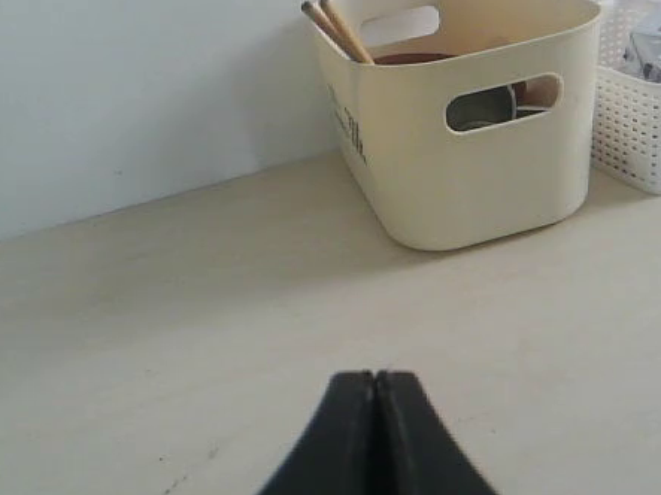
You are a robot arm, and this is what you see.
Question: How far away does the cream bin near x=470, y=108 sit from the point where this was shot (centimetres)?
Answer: Estimated at 48.5 centimetres.

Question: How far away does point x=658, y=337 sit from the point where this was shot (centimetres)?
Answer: Estimated at 40.0 centimetres.

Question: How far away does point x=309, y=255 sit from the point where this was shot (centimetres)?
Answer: Estimated at 54.2 centimetres.

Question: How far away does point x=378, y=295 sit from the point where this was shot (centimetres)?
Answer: Estimated at 48.2 centimetres.

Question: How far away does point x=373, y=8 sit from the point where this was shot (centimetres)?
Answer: Estimated at 63.9 centimetres.

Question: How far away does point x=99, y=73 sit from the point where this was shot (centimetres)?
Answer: Estimated at 60.8 centimetres.

